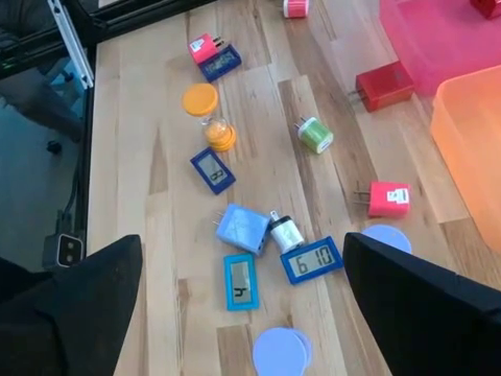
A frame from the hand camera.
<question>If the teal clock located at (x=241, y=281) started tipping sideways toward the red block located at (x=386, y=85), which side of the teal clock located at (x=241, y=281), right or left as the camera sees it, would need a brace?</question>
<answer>right</answer>
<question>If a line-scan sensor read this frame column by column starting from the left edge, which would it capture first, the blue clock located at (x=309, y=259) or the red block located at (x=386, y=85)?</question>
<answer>the blue clock</answer>
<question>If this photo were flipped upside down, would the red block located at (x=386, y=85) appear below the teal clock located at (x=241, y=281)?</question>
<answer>yes</answer>
